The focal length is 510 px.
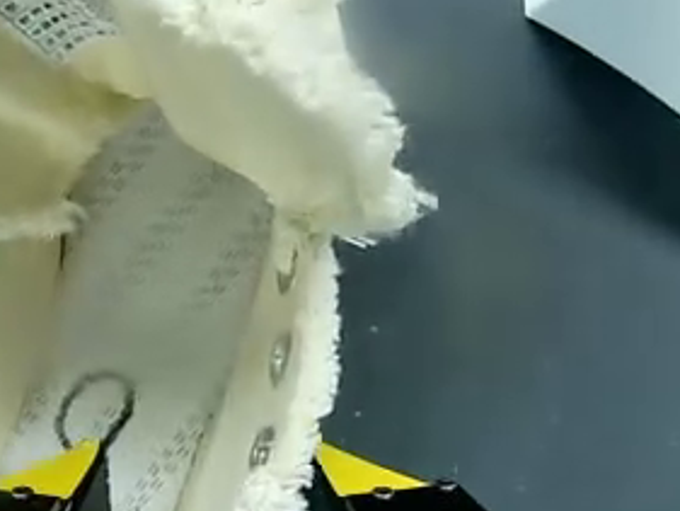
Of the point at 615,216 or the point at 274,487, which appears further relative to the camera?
the point at 615,216

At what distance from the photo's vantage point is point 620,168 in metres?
0.246

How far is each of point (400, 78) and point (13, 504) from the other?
194mm

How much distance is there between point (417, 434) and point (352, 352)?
47 mm

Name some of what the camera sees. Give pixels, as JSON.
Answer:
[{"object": "shoe", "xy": [85, 175]}]

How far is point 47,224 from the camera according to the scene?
9.1 centimetres

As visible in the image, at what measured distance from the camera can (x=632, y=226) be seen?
9.76 inches

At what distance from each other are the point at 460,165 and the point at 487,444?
0.392 feet

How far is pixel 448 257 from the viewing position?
205mm

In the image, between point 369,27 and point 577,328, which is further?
point 577,328

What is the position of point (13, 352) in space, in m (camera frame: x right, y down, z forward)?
(-0.092, 0.028, 0.123)

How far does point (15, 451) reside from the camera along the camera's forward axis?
13.5 cm

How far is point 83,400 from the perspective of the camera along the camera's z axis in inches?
5.74

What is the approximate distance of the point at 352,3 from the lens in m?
0.195

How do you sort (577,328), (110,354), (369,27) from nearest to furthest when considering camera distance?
(110,354) < (369,27) < (577,328)

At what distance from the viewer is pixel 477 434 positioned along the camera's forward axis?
0.209 metres

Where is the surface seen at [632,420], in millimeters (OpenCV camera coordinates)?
(175, 89, 248)

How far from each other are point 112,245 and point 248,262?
45mm
